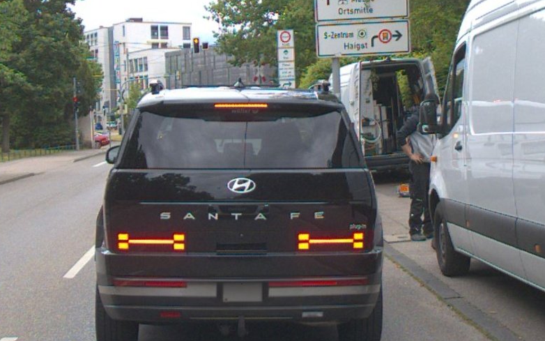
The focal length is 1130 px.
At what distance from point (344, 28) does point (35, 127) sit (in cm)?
5153

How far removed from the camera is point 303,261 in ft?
21.7

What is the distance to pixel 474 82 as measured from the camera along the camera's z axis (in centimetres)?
932

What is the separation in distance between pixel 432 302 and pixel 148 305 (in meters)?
3.62

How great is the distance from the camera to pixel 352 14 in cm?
2402

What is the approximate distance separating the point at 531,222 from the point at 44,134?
219ft

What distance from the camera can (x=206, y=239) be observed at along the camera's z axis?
6849mm

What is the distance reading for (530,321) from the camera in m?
8.40

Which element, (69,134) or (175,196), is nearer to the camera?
(175,196)

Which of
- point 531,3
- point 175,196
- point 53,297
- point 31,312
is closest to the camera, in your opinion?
point 175,196

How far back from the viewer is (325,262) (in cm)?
670

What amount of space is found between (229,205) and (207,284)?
1.53ft

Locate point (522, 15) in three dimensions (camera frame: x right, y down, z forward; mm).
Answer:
(1791, -1058, 8065)

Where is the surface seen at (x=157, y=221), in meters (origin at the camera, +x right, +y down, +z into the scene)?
(-0.67, 0.28, 6.56)

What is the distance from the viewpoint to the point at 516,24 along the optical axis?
8236mm

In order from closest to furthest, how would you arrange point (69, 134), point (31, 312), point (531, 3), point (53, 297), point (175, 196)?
point (175, 196) < point (531, 3) < point (31, 312) < point (53, 297) < point (69, 134)

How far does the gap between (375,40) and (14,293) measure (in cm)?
1516

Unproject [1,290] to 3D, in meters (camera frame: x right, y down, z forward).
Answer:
(-2.49, 1.05, 10.35)

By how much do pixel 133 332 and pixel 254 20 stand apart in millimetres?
56648

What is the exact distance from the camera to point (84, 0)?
61.7m

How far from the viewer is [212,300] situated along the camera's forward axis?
6.68 m

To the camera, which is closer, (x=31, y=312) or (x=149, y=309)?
(x=149, y=309)

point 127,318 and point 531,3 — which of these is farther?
point 531,3
